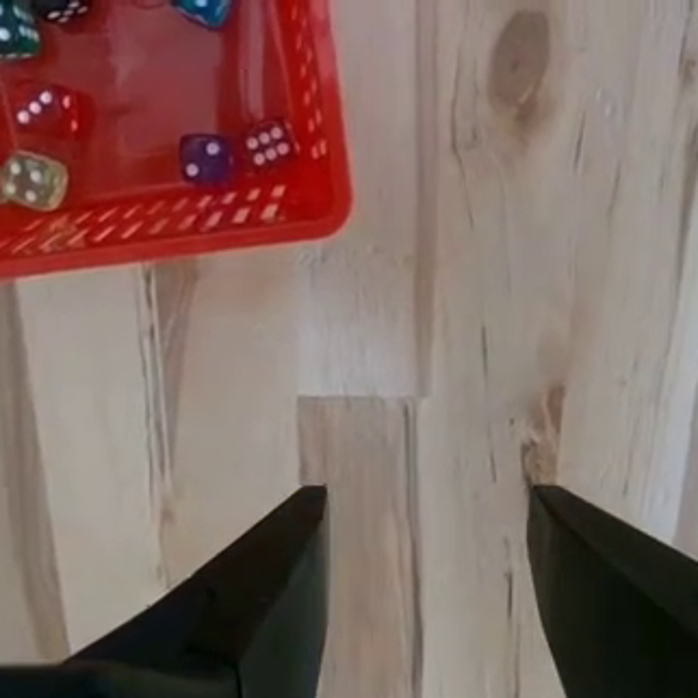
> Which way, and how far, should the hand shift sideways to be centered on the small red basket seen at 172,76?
The side offset from the fingertips to the small red basket seen at 172,76 works out to 2.7 inches to the left.
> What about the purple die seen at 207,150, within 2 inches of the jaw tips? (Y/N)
N
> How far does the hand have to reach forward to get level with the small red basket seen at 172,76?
Along the gripper's pointing direction, the small red basket seen at 172,76 lies ahead of the fingertips by 4.9 inches.
